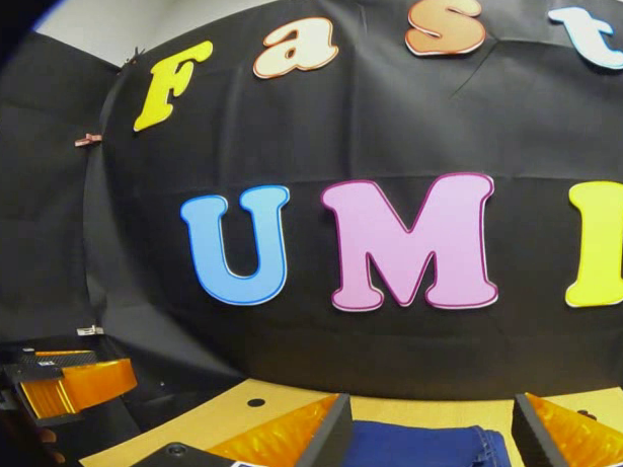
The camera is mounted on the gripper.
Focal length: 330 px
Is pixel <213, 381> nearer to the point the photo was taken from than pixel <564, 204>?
no

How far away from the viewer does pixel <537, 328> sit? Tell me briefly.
48.4 cm from the camera.

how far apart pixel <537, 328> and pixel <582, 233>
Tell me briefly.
Best guess: 23.4 cm.

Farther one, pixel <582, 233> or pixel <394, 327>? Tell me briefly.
Probably pixel <394, 327>.

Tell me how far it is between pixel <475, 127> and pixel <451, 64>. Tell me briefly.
About 15.9 cm.

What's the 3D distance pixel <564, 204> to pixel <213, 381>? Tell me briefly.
Estimated: 104.0 cm.

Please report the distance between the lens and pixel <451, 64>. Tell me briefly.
Depth: 50.2 cm.

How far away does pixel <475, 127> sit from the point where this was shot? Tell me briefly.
Close to 49.6 cm.

